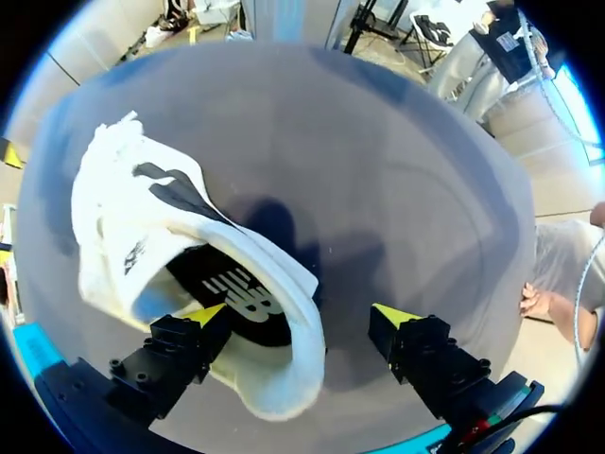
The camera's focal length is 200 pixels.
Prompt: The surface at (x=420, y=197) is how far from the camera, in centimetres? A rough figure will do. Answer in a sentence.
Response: The estimated depth of the surface at (x=420, y=197) from the camera is 20 cm.

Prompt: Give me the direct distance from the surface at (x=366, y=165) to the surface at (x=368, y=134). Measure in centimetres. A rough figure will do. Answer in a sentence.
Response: The distance of the surface at (x=366, y=165) from the surface at (x=368, y=134) is about 4 cm.

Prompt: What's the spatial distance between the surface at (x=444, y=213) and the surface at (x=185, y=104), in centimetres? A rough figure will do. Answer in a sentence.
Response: A straight line from the surface at (x=444, y=213) to the surface at (x=185, y=104) would be 34 cm long.

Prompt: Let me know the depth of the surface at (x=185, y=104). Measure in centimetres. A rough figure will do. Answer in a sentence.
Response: Measured from the camera, the surface at (x=185, y=104) is 17 cm away.

